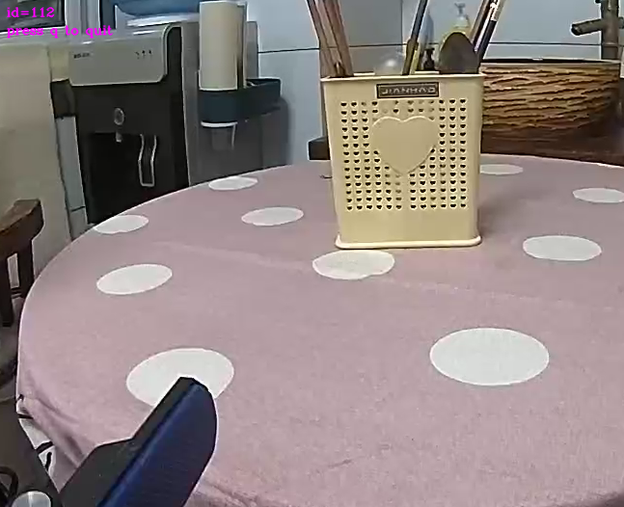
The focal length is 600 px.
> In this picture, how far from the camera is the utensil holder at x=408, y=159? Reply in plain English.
It's 51.5cm away.
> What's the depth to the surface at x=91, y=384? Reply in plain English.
35.6cm.
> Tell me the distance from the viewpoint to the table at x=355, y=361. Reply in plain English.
Looks like 36.0cm.
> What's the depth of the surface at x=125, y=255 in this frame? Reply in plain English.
Around 59.0cm.
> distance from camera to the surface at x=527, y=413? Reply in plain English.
Approximately 28.7cm.
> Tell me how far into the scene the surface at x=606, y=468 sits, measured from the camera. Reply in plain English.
It's roughly 23.3cm from the lens.
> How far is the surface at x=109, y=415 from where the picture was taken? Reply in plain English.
I'd say 31.9cm.
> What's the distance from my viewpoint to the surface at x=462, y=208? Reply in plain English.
Estimated at 52.5cm.
